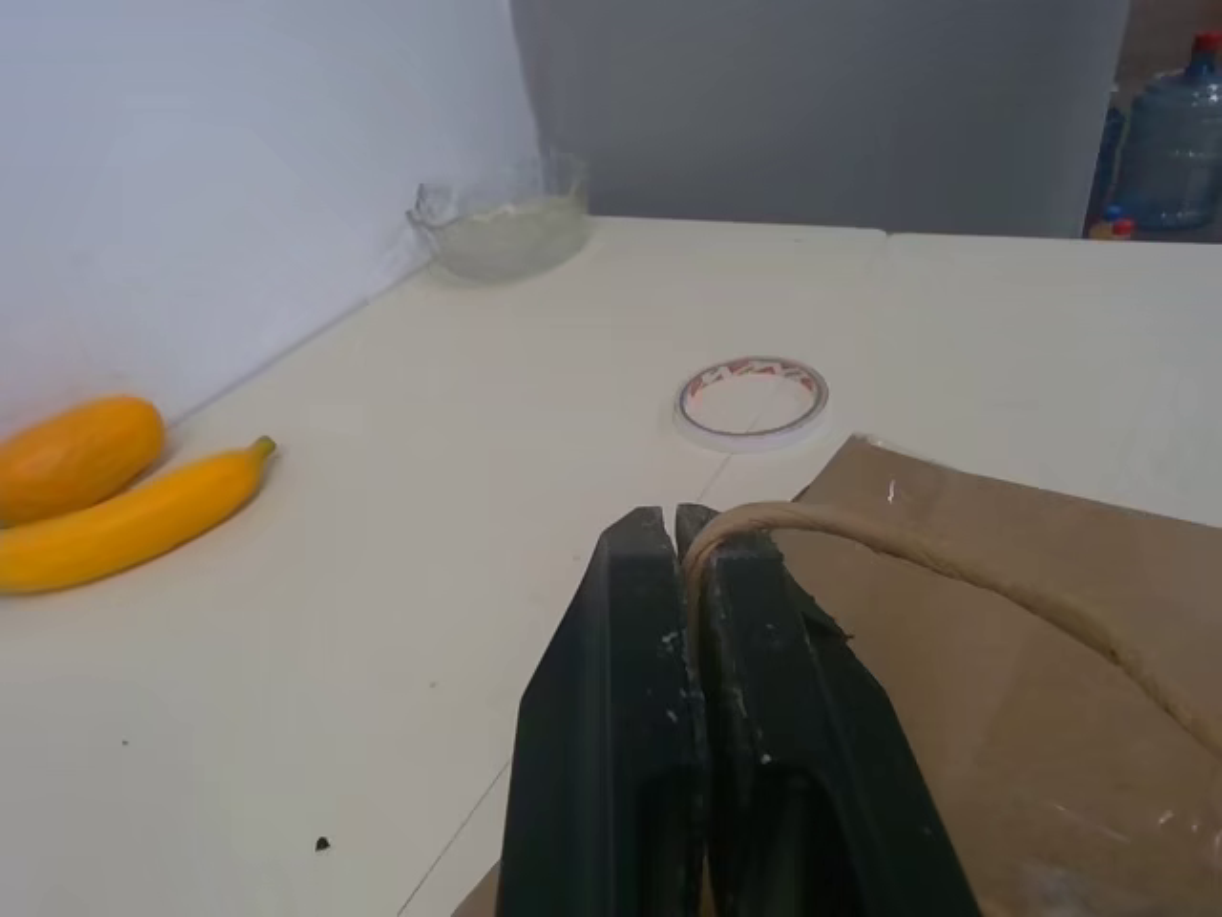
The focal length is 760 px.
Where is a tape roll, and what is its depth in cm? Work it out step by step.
Position in the image: (722, 440)
Edge pixels: (674, 405), (825, 405)
Size in pixels = 825 - 674 = 151 px
Physical size: about 8.8 cm
Depth = focal length * physical size / size in pixels = 760 * 8.8 / 151 = 44.3 cm
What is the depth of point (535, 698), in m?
0.07
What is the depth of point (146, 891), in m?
0.27
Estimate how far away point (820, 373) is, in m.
0.47
